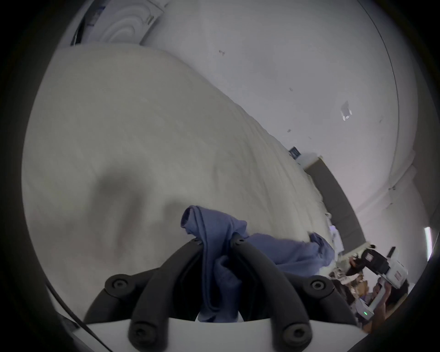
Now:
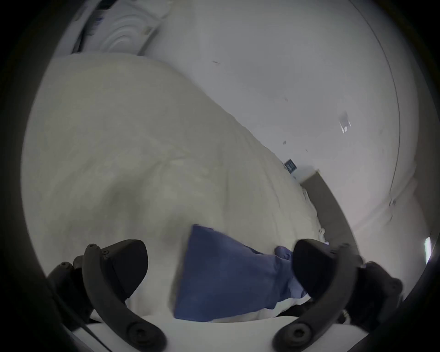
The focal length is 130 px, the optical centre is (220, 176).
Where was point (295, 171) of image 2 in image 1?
[299, 157]
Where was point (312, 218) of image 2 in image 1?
[319, 203]
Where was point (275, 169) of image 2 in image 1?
[285, 158]
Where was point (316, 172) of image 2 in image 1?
[319, 158]
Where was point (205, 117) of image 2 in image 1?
[224, 112]
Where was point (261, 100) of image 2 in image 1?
[266, 90]
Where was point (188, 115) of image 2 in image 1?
[212, 112]
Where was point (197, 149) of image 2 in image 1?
[233, 148]
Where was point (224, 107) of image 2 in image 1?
[229, 98]
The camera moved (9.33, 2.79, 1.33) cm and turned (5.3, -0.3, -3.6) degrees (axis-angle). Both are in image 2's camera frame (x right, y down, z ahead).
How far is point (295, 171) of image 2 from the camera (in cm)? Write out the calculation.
In image 1: (299, 157)
Lens distortion: too large to triangulate
Depth ≈ 144.3 cm
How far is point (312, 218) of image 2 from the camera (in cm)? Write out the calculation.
In image 1: (319, 203)
Lens distortion: too large to triangulate
Depth ≈ 89.6 cm
